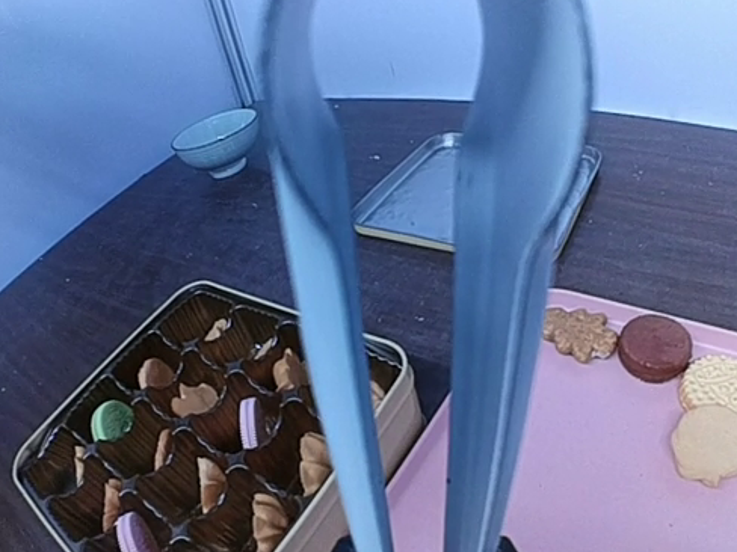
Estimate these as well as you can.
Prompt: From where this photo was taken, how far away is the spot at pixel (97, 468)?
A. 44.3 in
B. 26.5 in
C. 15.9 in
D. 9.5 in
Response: D

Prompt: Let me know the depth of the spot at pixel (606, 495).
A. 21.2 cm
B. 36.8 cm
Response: A

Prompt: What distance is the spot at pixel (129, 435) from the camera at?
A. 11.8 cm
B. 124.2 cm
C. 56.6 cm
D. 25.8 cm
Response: D

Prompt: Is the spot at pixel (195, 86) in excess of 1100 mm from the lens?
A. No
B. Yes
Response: A

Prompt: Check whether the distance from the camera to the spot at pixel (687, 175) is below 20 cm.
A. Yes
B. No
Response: B

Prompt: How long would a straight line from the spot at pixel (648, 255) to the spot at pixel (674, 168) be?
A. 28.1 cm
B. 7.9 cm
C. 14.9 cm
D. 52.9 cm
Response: C

